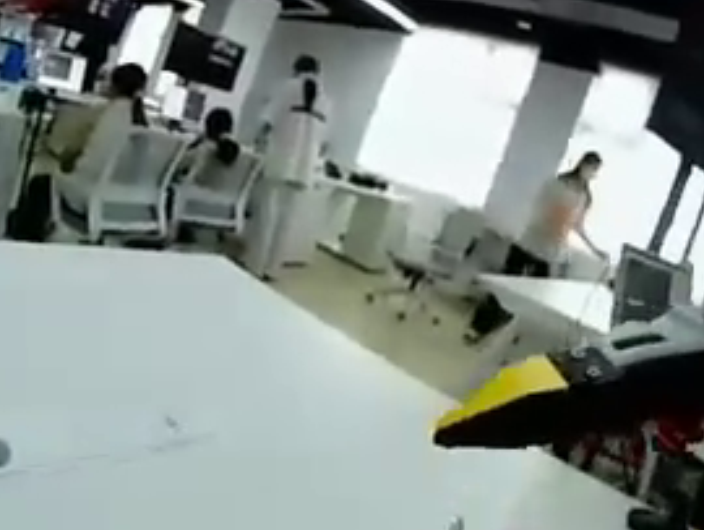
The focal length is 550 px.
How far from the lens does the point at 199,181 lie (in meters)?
3.190

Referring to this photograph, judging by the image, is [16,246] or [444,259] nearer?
[16,246]

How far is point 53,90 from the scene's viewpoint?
2805 mm

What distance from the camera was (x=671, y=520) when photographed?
59.6 centimetres

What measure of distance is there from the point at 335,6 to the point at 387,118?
161.2 centimetres

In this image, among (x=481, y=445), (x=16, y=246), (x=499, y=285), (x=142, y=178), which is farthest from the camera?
(x=142, y=178)

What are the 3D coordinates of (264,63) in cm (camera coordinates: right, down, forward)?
(-118.4, -254.5, 670.7)

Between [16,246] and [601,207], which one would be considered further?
[601,207]

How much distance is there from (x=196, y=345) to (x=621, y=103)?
4907 mm

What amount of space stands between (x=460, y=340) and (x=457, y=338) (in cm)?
4.3

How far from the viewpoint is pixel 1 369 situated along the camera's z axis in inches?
21.12

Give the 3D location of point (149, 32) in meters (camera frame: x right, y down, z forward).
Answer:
(-2.561, -2.788, 6.021)

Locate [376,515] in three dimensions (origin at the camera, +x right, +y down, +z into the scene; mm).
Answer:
(18, 257, 528)

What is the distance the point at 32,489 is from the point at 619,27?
4.526 metres

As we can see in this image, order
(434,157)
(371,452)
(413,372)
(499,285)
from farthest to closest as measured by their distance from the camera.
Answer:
(434,157), (413,372), (499,285), (371,452)

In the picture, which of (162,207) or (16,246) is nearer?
(16,246)

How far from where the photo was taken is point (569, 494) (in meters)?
0.668

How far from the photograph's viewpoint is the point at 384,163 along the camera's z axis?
5749mm

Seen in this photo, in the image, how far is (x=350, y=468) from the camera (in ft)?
1.986

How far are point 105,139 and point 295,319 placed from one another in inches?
72.67

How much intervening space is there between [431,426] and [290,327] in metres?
0.337

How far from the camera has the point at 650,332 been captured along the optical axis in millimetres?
190

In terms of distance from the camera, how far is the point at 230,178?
3.360 m
